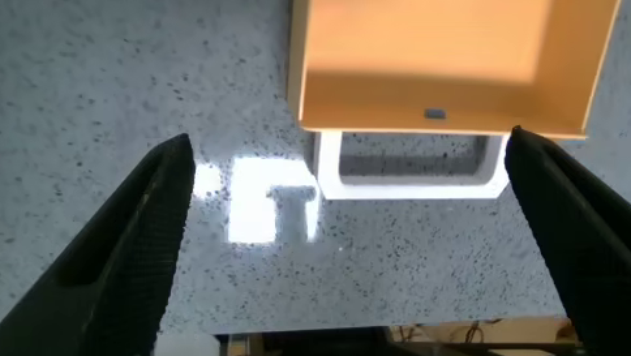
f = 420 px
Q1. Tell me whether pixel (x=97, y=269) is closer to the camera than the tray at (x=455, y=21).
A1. yes

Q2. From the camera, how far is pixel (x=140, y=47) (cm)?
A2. 26.2 cm

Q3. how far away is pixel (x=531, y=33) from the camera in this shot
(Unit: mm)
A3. 310 mm

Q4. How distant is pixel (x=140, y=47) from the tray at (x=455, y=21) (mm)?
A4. 216 mm

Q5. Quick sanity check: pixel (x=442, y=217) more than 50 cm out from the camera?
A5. no

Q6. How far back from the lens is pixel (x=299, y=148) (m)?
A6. 0.305 m

